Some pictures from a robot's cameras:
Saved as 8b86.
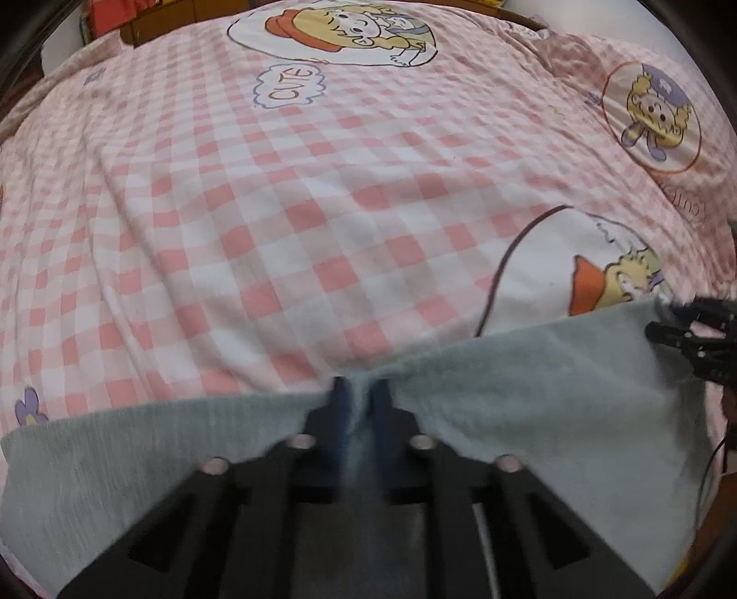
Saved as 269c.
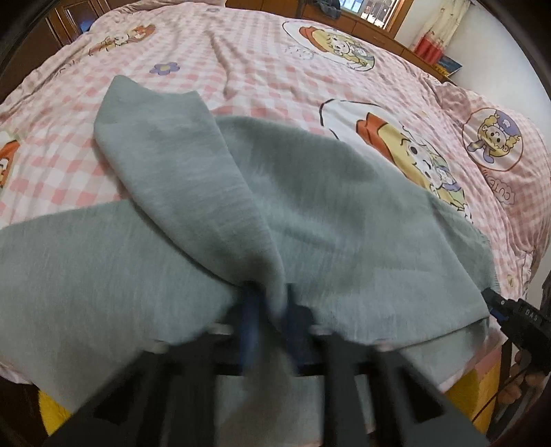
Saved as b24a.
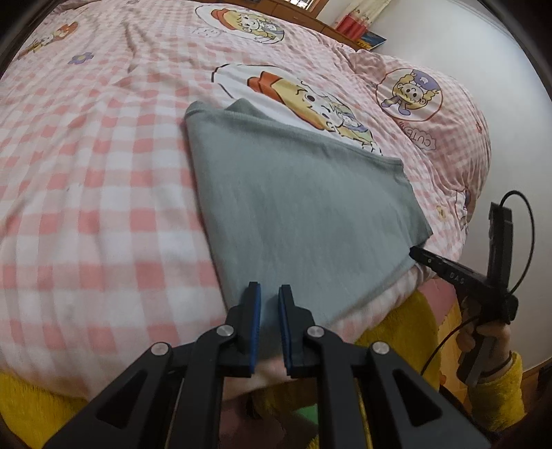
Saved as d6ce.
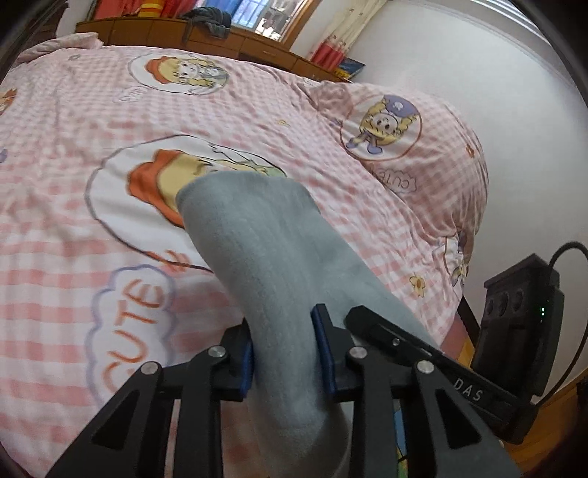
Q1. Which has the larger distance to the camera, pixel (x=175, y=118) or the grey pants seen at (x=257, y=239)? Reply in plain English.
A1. As for pixel (x=175, y=118) and the grey pants seen at (x=257, y=239), the farther away is pixel (x=175, y=118).

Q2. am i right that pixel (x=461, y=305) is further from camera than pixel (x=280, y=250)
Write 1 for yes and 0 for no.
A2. 1

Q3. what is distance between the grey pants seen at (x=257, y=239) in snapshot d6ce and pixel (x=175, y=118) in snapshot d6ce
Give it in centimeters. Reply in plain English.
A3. Measured point to point, the grey pants seen at (x=257, y=239) in snapshot d6ce and pixel (x=175, y=118) in snapshot d6ce are 43.0cm apart.

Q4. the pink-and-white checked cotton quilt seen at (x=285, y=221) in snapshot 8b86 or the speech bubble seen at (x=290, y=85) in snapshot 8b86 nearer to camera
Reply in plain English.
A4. Of the pink-and-white checked cotton quilt seen at (x=285, y=221) in snapshot 8b86 and the speech bubble seen at (x=290, y=85) in snapshot 8b86, the lower depth value goes to the pink-and-white checked cotton quilt.

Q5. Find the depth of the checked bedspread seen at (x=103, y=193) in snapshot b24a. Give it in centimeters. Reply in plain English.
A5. The distance between the camera and the checked bedspread seen at (x=103, y=193) in snapshot b24a comes out to 10.1cm.

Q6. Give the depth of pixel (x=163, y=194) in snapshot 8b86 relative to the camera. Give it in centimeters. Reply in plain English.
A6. The distance between the lens and pixel (x=163, y=194) in snapshot 8b86 is 13.4cm.

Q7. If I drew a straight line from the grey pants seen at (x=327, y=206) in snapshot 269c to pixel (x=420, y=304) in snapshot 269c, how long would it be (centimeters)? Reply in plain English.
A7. As the crow flies, the grey pants seen at (x=327, y=206) in snapshot 269c to pixel (x=420, y=304) in snapshot 269c is 11.3cm.

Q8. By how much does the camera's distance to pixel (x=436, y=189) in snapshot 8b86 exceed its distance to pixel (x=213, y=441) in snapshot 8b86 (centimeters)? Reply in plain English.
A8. Relative to the camera, pixel (x=436, y=189) in snapshot 8b86 is deeper than pixel (x=213, y=441) in snapshot 8b86 by 5.5cm.

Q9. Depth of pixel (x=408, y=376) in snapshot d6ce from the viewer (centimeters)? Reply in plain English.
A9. The depth of pixel (x=408, y=376) in snapshot d6ce is 6.8cm.

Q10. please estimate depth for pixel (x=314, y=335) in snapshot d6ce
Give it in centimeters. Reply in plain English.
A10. The range from the camera to pixel (x=314, y=335) in snapshot d6ce is 10.0cm.

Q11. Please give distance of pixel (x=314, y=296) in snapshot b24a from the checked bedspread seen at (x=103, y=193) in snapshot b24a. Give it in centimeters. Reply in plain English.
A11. Measured in 3D, the distance from pixel (x=314, y=296) in snapshot b24a to the checked bedspread seen at (x=103, y=193) in snapshot b24a is 15.4cm.

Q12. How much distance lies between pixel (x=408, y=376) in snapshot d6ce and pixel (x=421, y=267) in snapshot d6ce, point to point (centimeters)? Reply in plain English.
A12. The real-world distance between pixel (x=408, y=376) in snapshot d6ce and pixel (x=421, y=267) in snapshot d6ce is approximately 47.4cm.

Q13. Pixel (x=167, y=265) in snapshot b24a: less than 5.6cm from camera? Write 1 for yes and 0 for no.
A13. 0

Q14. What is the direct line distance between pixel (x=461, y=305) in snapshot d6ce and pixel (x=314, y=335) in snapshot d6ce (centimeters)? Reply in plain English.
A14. From pixel (x=461, y=305) in snapshot d6ce to pixel (x=314, y=335) in snapshot d6ce it is 197.1cm.

